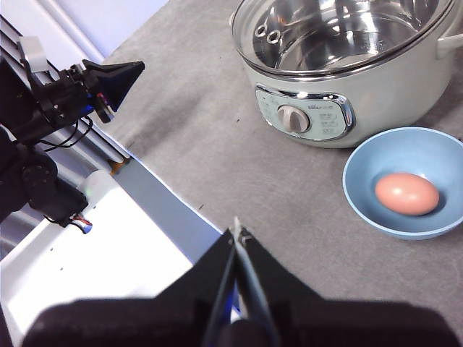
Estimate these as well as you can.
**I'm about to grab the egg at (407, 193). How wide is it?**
About 4.1 cm, judging by the image.

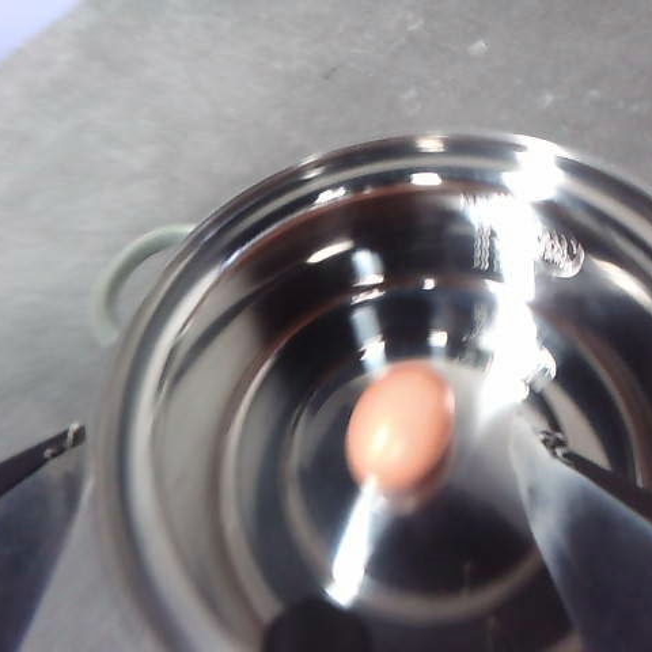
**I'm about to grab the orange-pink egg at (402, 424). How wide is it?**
About 4.5 cm, judging by the image.

